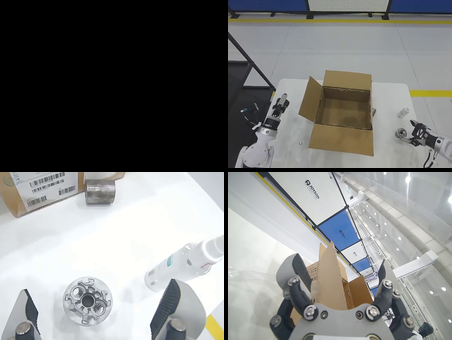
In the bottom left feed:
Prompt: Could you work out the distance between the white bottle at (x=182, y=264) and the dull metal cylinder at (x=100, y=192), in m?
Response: 0.182

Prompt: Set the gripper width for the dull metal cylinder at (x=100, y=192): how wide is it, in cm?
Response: 5.4

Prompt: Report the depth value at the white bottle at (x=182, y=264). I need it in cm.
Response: 15.4

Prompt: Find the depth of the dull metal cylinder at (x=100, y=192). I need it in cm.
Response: 23.5

